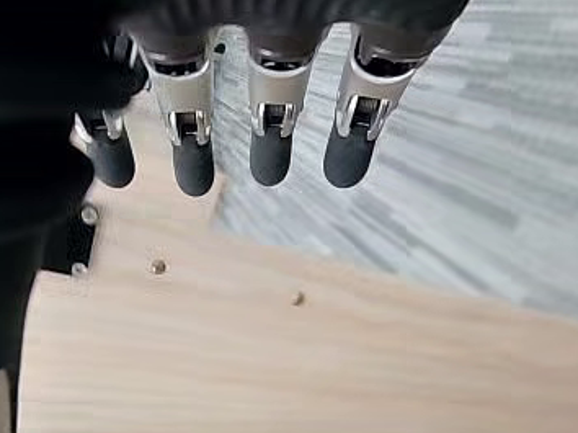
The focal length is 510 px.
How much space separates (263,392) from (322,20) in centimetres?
29.3

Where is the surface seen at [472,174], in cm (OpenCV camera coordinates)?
(31.9, -6.8, 105.6)

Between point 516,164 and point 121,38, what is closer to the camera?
point 121,38

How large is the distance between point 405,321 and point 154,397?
181 mm

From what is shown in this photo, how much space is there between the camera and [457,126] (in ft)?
3.675

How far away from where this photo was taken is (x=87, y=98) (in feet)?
0.215

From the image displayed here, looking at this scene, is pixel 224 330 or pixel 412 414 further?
pixel 412 414

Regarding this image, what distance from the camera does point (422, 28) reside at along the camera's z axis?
98mm

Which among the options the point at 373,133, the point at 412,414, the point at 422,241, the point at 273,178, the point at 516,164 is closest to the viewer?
the point at 373,133

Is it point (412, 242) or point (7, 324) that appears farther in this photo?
point (412, 242)

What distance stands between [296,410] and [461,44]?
3.232 feet

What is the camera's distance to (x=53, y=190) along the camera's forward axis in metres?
0.065

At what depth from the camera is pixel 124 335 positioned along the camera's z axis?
11.26 inches

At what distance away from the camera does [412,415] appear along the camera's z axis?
1.323 feet

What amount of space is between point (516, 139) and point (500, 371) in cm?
65.4

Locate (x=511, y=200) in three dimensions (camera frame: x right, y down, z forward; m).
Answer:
(0.356, -0.019, 0.976)

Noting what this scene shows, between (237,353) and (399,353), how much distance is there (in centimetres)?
12.3

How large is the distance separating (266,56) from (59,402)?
245 mm

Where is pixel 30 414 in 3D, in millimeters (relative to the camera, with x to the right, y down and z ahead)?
(-151, 115, 271)

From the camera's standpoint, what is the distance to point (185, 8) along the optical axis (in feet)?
0.259

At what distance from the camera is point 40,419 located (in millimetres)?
274

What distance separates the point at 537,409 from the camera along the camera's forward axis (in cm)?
45.8

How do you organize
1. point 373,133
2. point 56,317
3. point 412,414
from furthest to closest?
point 412,414 → point 56,317 → point 373,133
